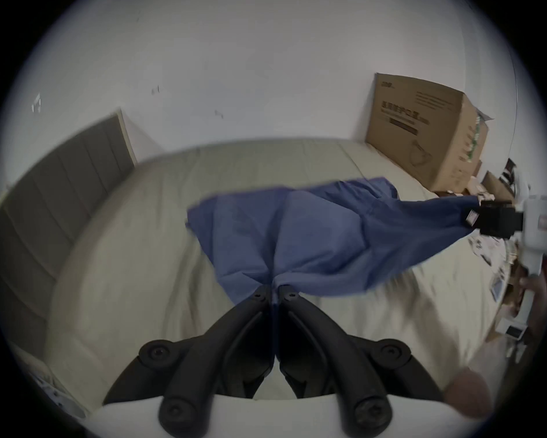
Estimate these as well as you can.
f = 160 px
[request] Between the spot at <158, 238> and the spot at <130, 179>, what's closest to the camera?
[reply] The spot at <158, 238>
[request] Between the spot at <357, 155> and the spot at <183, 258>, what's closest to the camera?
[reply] The spot at <183, 258>
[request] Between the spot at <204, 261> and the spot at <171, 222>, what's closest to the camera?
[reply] The spot at <204, 261>
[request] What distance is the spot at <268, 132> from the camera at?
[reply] Around 0.813 meters
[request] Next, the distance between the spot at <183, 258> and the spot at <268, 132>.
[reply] Around 0.777 meters
